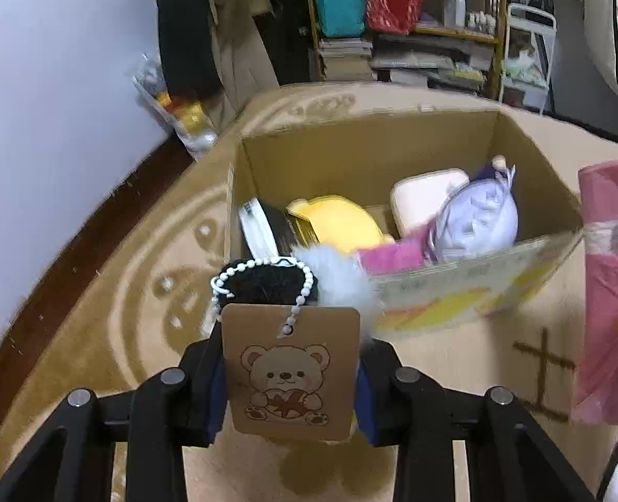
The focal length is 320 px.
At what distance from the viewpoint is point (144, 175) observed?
1.133 m

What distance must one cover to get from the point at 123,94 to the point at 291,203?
1.032m

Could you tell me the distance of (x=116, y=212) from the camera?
1.047 m

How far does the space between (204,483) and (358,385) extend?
7.08 inches

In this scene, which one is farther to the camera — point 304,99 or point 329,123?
point 304,99

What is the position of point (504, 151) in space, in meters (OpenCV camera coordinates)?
(0.189, -0.091, 0.254)

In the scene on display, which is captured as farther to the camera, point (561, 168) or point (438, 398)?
point (561, 168)

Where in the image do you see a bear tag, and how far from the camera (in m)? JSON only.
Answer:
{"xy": [291, 380], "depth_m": 0.093}

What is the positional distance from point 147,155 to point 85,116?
0.348 meters

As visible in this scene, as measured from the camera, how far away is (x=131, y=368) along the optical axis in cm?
25.1

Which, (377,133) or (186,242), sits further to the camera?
(186,242)

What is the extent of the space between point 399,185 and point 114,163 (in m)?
1.103

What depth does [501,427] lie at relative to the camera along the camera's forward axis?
0.187 ft

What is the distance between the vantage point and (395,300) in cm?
18.0

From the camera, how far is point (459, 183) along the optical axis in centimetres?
25.8

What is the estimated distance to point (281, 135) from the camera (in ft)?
0.798

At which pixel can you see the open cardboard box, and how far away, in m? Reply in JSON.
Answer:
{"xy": [377, 143], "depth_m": 0.262}

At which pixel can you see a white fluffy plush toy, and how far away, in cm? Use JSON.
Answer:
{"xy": [336, 278], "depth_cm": 11.8}

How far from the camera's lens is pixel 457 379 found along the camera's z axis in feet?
0.719

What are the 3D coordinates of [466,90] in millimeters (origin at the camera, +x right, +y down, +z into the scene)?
(614, -601, 1009)
